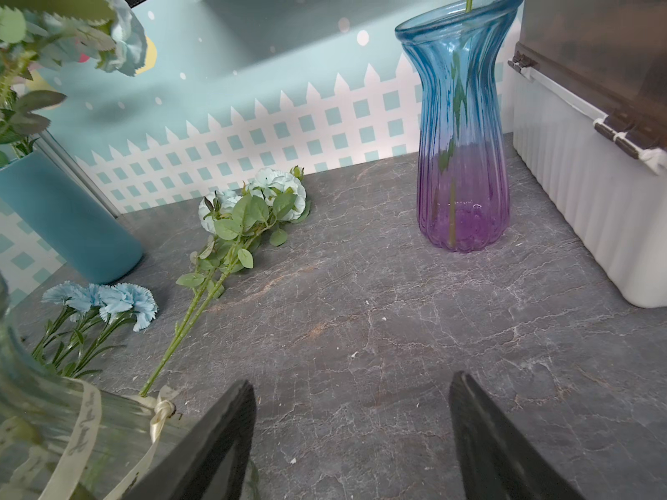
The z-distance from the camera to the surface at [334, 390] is 27 centimeters.
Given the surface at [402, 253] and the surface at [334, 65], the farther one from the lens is the surface at [334, 65].
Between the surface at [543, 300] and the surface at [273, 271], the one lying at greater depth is the surface at [273, 271].
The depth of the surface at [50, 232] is 47 centimeters.
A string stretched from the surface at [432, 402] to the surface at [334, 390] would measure 9 centimeters.
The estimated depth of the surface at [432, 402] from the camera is 23 centimeters.
